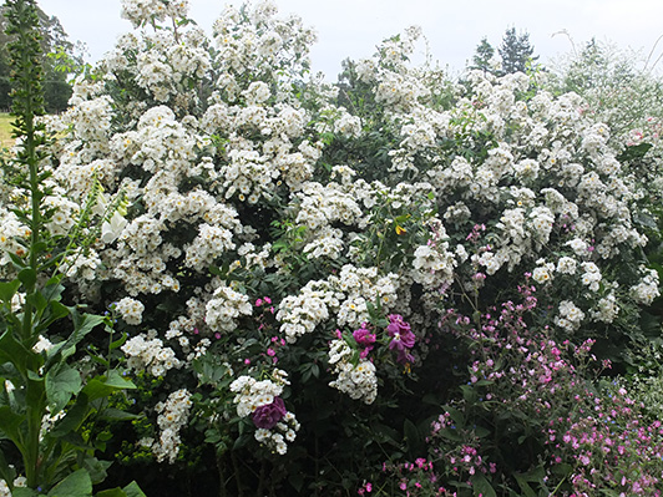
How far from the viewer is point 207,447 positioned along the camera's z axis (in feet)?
8.14

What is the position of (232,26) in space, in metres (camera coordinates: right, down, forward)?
(-0.82, -1.83, 4.17)

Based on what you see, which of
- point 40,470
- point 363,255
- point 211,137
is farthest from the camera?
point 211,137

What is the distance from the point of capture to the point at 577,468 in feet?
6.80

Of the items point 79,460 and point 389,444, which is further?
point 389,444

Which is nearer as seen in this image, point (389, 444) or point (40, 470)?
point (40, 470)

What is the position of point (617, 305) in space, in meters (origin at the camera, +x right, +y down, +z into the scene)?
(1.75, 0.35, 3.10)

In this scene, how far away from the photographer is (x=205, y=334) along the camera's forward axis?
2639mm

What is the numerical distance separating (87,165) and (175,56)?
93 centimetres

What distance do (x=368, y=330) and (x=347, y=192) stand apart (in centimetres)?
119

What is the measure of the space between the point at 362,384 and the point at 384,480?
68 centimetres

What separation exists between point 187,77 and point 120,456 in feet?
8.17

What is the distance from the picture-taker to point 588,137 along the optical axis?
3434mm

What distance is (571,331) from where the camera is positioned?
9.34ft

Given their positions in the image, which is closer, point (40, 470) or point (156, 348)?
point (40, 470)

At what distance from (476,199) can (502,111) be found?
3.89 ft

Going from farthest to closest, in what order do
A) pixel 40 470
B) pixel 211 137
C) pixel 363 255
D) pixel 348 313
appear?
pixel 211 137 > pixel 363 255 > pixel 348 313 > pixel 40 470

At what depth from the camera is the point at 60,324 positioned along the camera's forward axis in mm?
2801

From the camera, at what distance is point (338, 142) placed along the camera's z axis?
367cm

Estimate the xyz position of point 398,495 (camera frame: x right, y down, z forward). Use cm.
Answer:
(29, 108, 222)

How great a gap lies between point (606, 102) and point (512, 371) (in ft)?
12.3

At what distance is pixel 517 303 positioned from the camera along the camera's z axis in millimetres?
3113

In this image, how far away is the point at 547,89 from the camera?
5750 mm
